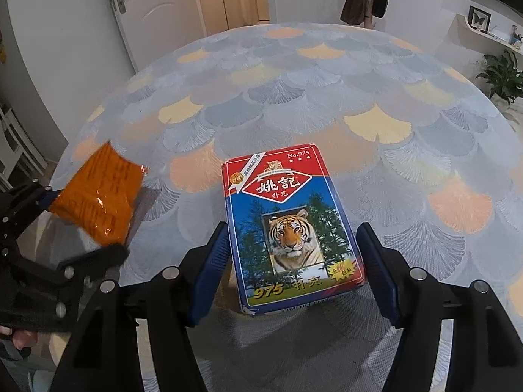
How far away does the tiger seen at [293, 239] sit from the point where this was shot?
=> Maybe 101 millimetres.
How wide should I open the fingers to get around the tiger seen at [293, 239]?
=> It's about 21 millimetres across.
